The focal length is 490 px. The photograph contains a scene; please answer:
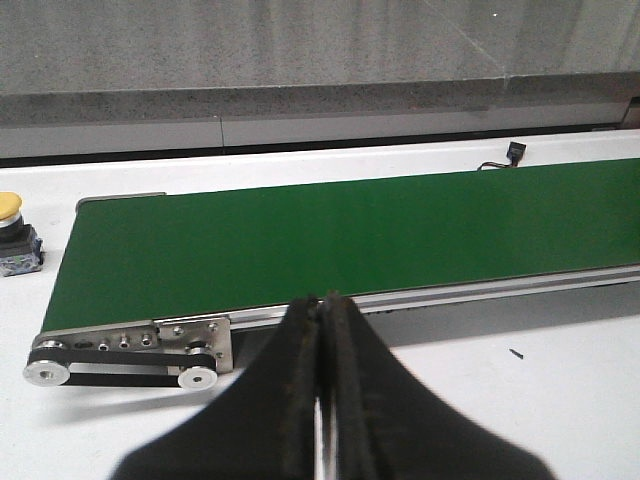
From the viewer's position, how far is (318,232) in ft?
1.428

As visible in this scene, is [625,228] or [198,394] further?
[625,228]

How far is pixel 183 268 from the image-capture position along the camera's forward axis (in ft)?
1.296

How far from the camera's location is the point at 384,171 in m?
0.643

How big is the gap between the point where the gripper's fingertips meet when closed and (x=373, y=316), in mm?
349

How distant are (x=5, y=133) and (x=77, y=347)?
14.62 inches

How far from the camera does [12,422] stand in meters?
0.365

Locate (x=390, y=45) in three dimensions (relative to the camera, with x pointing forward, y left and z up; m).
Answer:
(0.727, -0.102, 0.256)

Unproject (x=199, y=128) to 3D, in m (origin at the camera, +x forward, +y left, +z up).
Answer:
(0.633, 0.156, 0.117)

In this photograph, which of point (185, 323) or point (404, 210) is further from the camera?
point (404, 210)

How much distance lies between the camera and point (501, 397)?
399mm

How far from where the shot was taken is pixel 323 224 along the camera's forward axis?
444mm

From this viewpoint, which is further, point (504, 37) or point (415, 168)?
point (504, 37)

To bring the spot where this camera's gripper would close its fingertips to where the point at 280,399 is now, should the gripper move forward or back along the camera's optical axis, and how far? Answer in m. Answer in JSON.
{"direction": "back", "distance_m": 0.047}

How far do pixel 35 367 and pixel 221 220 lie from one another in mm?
181

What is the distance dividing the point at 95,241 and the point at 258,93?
0.281 metres

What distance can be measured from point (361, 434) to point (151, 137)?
624 millimetres

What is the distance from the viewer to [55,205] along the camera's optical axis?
0.560m

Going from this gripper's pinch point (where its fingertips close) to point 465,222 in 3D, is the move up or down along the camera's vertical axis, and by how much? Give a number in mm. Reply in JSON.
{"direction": "up", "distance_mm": 30}

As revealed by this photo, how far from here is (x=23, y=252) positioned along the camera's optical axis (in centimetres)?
46.3

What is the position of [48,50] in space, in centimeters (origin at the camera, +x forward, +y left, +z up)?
(65.8, 36.0, 22.3)

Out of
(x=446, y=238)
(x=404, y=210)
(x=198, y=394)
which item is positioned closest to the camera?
(x=198, y=394)

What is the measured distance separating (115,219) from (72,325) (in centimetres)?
11.8

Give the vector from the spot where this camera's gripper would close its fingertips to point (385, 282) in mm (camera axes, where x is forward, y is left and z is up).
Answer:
(275, -52, -17)

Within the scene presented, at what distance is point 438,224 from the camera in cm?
44.9

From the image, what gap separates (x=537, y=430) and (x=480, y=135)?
1.476ft

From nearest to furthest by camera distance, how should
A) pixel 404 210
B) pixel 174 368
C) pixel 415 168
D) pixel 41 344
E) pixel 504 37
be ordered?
1. pixel 41 344
2. pixel 174 368
3. pixel 404 210
4. pixel 415 168
5. pixel 504 37
